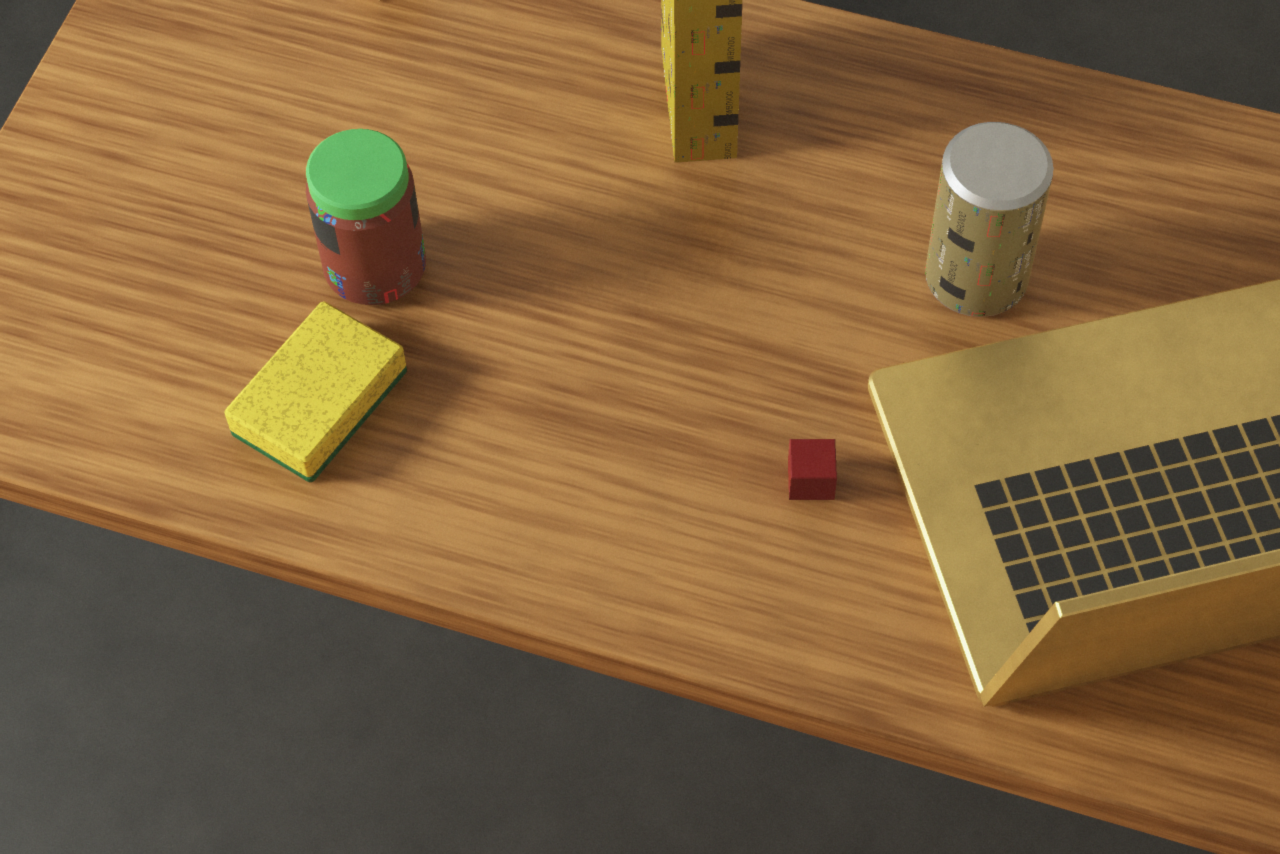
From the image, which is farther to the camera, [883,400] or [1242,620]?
[883,400]

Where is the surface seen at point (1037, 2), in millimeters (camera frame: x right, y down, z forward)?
(429, -458, 2542)

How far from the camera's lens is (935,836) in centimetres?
205.8

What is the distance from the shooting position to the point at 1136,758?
1340mm

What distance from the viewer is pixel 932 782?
208.4 cm

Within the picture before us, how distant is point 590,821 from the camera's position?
6.791 ft

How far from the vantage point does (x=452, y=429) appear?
4.783ft

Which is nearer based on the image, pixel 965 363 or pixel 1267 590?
pixel 1267 590

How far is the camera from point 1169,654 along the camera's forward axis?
4.386 ft

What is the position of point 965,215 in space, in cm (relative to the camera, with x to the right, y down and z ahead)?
(19.4, -12.6, 140.8)

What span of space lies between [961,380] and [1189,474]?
14.9 cm

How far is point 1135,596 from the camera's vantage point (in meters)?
1.15

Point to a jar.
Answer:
[365,216]

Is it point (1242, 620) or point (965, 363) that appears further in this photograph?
point (965, 363)

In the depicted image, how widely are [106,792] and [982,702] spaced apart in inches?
39.84

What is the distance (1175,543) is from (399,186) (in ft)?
1.67

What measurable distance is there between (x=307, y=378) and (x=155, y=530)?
0.13m

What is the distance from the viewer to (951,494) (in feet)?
4.64

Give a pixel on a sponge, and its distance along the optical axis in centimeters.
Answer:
[316, 391], 144.0 centimeters
